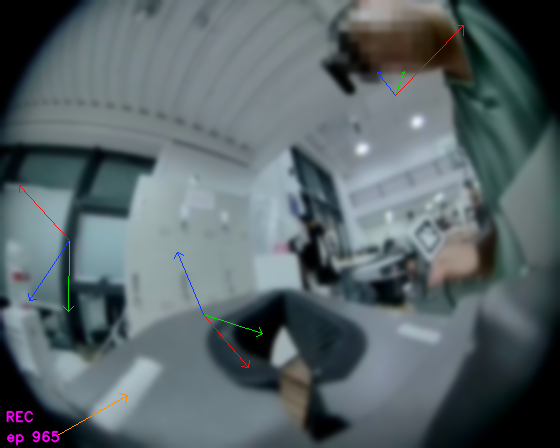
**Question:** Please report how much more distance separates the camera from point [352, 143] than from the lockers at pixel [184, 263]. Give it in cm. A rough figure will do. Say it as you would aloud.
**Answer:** three hundred eighty-four centimetres

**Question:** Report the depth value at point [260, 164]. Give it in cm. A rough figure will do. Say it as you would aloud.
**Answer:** one hundred ninety centimetres

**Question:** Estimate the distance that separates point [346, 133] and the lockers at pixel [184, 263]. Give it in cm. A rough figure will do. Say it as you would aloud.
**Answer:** five hundred eighty-eight centimetres

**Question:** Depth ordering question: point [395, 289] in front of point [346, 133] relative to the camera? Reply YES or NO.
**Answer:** YES

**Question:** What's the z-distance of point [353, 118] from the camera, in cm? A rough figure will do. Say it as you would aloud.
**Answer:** three hundred forty-three centimetres

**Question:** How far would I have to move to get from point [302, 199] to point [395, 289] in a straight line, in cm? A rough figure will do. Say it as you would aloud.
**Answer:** three hundred fifty-two centimetres

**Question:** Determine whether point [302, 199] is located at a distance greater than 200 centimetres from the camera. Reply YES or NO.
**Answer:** YES

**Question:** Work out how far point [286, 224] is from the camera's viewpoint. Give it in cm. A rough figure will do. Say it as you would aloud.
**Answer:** one hundred seventy-five centimetres

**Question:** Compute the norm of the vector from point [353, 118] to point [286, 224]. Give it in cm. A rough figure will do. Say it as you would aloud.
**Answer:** four hundred sixty-six centimetres

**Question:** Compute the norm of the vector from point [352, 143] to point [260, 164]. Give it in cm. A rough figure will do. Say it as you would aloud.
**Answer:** four hundred eighty-three centimetres

